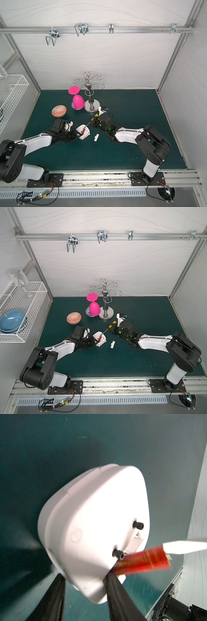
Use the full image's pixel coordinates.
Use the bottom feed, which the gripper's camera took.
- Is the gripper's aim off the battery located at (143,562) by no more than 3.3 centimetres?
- no
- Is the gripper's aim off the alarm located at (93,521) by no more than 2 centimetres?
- no
